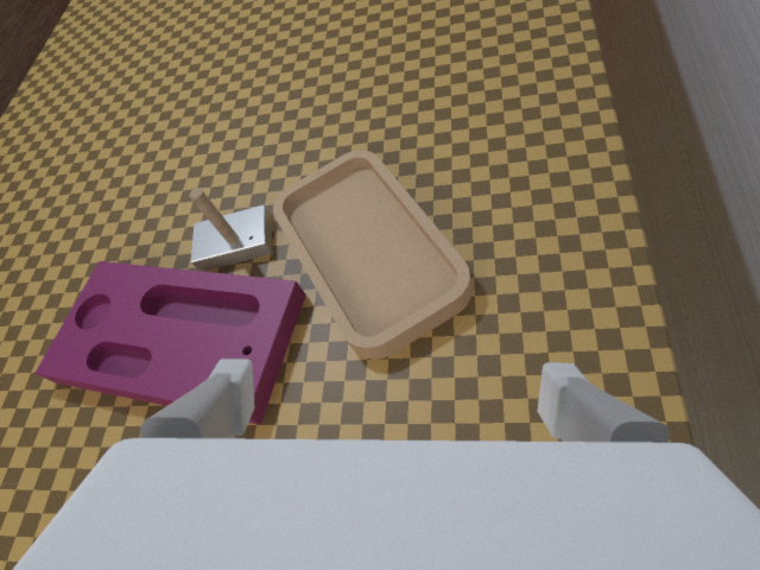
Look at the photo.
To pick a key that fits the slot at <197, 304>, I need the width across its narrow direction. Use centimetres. about 3 centimetres
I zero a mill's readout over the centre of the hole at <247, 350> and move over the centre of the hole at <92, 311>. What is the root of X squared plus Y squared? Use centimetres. about 15 centimetres
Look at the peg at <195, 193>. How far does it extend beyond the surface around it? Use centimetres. about 6 centimetres
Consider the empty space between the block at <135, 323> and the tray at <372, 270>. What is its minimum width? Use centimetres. about 1 centimetre
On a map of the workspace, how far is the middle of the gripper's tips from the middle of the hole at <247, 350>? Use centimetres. about 16 centimetres
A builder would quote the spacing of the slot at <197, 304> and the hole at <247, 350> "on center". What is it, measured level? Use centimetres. about 6 centimetres
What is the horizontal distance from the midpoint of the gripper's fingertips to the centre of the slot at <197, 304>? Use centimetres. about 22 centimetres
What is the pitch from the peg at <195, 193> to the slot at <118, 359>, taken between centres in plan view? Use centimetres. about 12 centimetres
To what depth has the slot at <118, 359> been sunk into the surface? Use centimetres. about 1 centimetre
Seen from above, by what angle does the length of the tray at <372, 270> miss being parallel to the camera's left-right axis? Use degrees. about 61°
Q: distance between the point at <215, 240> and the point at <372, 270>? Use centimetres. about 14 centimetres
